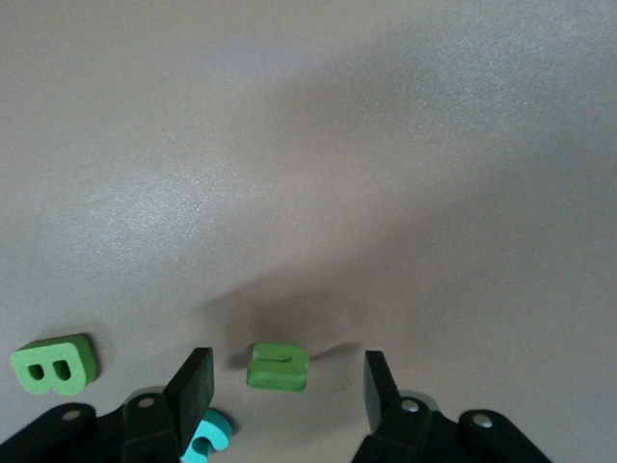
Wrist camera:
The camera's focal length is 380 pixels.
- What vertical correction in the tool frame aligns the tool tip with the small green letter?
- Up 0.009m
